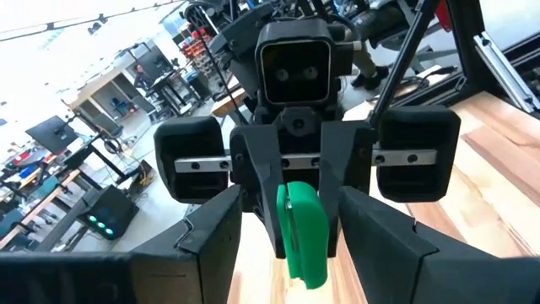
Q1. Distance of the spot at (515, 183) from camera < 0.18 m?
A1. No.

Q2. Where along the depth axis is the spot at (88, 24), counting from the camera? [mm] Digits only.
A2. 4288

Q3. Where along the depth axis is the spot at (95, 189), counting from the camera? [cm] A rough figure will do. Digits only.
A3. 360

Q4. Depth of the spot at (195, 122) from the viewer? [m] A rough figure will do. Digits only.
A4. 0.18

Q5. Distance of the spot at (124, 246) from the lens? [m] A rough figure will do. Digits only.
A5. 3.01

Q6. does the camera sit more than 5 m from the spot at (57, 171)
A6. No.

